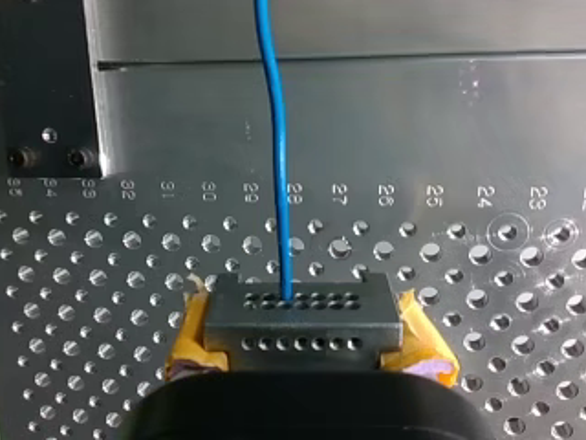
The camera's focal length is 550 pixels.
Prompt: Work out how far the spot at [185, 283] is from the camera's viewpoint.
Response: Roughly 265 millimeters

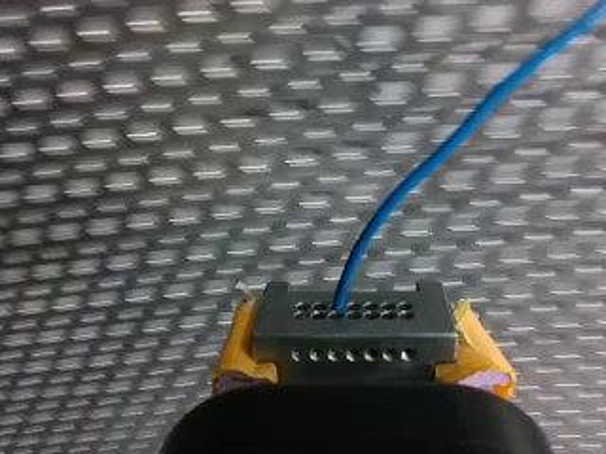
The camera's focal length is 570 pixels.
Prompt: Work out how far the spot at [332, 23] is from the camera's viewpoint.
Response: Roughly 205 millimeters

